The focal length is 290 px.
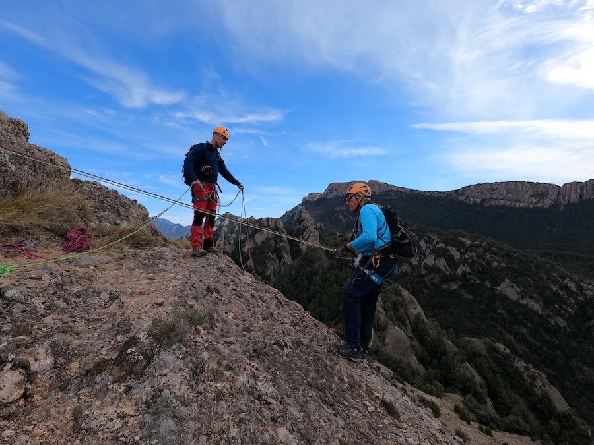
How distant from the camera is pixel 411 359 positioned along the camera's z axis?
29078 millimetres

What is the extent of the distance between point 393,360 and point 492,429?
565 inches

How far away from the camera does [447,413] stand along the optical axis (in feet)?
26.7

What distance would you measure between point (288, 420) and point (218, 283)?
2698mm

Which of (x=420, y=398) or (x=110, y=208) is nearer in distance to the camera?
(x=420, y=398)

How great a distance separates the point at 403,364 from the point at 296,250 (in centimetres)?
5361

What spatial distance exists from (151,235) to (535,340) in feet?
316

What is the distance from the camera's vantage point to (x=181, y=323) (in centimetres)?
354

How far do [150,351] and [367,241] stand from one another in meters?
3.14

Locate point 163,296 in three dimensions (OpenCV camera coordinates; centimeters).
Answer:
(-203, 112, 434)

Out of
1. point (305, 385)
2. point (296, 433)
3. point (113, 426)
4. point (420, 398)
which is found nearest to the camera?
point (113, 426)

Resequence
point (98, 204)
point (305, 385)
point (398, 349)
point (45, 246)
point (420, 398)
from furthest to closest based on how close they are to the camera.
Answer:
point (398, 349) > point (98, 204) > point (420, 398) > point (45, 246) > point (305, 385)

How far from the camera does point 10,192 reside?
21.5 feet

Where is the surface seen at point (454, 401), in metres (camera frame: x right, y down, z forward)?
(5.92, 6.73, 10.77)

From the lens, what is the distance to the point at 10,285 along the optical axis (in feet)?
12.1

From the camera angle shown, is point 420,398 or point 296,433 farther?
point 420,398

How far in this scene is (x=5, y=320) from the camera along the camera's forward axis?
3.22 metres

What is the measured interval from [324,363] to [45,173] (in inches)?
348

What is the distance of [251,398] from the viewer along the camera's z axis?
10.3ft

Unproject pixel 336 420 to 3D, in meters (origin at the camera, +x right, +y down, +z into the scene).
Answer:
(0.50, 2.46, 3.55)

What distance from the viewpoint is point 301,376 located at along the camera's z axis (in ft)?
12.9

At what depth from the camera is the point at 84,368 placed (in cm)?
289

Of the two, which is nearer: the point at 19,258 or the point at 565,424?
the point at 19,258
